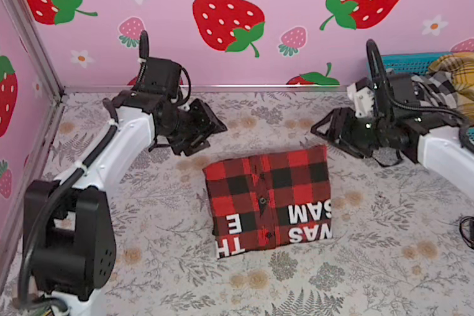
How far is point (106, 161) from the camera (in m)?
0.578
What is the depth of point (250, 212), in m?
0.902
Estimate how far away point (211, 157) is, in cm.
110.1
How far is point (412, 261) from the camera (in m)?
0.928
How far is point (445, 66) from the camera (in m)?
1.156
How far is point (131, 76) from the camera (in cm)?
123.9
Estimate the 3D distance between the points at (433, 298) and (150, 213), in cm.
60.6
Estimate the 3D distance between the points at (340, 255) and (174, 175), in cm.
41.3
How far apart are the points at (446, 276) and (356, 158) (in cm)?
30.3
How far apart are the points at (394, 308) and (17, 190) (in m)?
0.884
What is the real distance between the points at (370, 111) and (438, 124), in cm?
19.0
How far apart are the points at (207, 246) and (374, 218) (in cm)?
36.6
